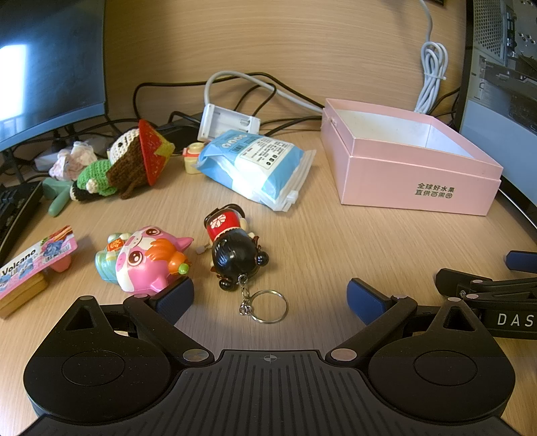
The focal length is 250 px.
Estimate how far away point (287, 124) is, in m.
0.38
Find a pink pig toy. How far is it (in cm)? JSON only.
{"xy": [148, 260], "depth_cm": 12.2}
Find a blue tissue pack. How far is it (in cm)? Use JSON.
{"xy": [255, 164], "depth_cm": 21.5}
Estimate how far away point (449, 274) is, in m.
0.14
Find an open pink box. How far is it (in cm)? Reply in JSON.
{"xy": [413, 168], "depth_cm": 20.0}
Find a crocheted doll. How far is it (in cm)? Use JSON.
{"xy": [131, 164], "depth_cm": 21.0}
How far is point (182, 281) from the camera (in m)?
0.12
